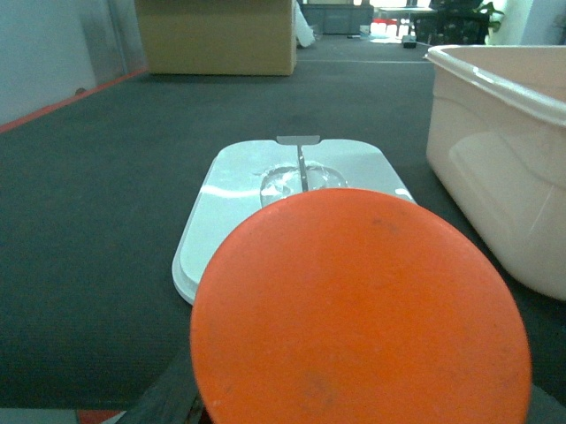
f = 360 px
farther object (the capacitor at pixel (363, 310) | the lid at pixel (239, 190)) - the lid
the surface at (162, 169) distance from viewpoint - 499 millimeters
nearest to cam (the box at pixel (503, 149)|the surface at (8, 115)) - the box at pixel (503, 149)
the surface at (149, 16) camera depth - 1058 millimeters
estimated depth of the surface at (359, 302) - 66 millimeters
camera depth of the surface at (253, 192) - 396 millimeters
